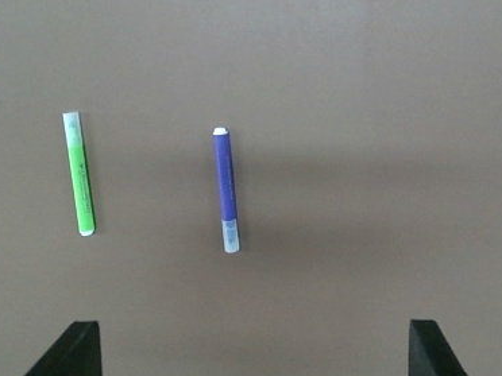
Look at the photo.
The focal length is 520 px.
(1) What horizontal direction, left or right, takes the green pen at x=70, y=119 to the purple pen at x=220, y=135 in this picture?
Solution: right
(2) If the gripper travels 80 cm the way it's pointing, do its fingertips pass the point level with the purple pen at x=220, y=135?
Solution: yep
